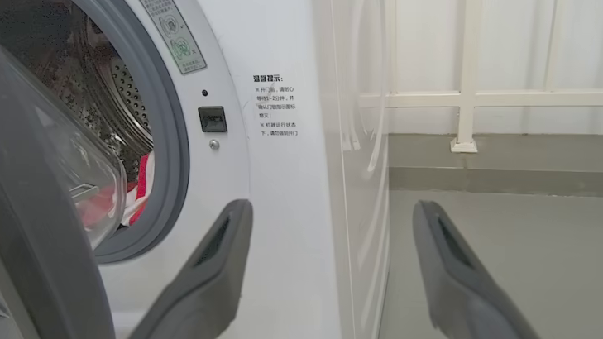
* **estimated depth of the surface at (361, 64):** 17.1in
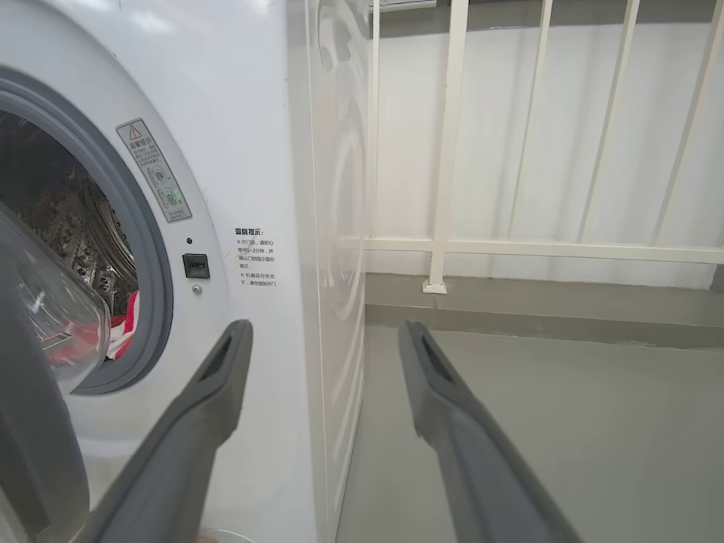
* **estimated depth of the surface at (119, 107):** 10.6in
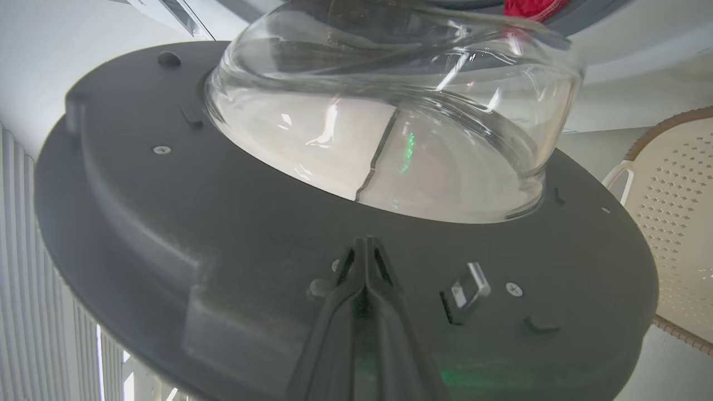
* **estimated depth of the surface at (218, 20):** 11.7in
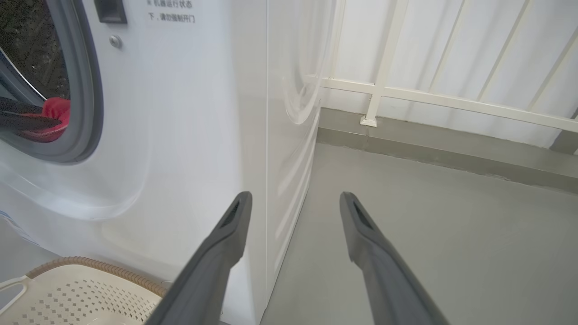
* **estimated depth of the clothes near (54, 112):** 12.2in
